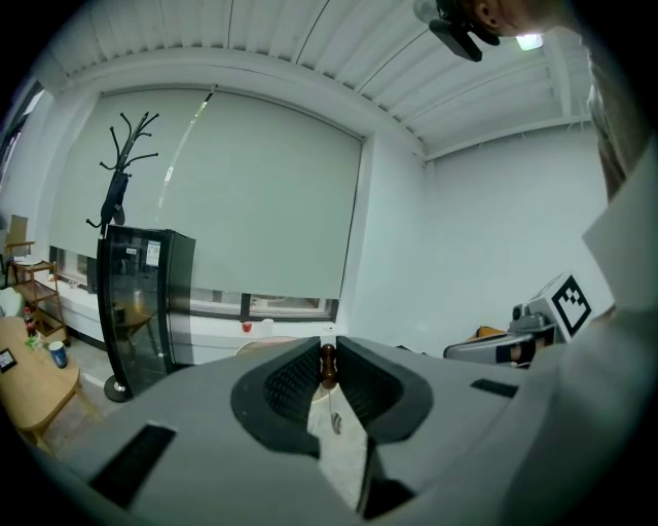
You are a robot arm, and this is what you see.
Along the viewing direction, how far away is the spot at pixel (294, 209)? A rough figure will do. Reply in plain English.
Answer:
4 feet or so.
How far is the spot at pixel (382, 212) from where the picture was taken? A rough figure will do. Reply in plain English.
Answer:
It's 5 feet away.
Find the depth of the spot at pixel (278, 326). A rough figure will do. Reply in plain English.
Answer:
4 feet, roughly.
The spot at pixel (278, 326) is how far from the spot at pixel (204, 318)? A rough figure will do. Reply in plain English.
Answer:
Looks like 2 feet.
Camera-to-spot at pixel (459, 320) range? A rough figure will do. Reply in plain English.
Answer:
The camera is 5 feet from the spot at pixel (459, 320).
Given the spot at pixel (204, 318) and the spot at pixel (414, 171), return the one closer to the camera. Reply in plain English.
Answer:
That would be the spot at pixel (204, 318).
